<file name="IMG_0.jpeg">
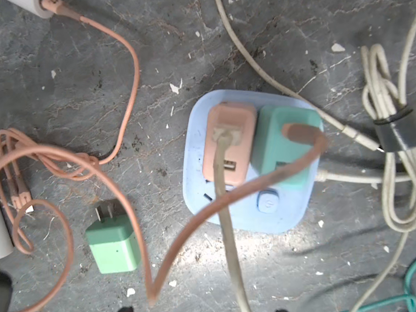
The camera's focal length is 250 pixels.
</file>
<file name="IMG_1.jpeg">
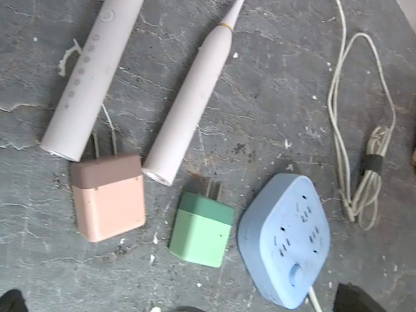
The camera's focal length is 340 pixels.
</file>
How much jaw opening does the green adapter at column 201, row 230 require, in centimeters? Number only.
4.5
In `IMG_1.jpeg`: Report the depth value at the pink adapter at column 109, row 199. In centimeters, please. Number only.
20.9
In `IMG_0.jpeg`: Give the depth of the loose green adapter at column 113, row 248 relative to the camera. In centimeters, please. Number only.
22.5
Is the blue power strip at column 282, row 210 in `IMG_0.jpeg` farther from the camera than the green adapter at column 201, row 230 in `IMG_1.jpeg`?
nope
